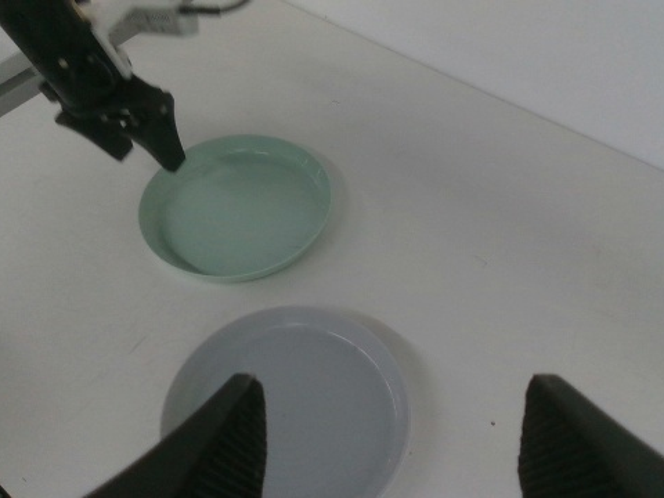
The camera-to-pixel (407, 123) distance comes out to 0.673 m.
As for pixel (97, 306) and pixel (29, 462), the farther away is pixel (97, 306).
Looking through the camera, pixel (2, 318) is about 0.574 m away.
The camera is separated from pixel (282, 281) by 0.571 m.
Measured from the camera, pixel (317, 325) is 0.532 m away.
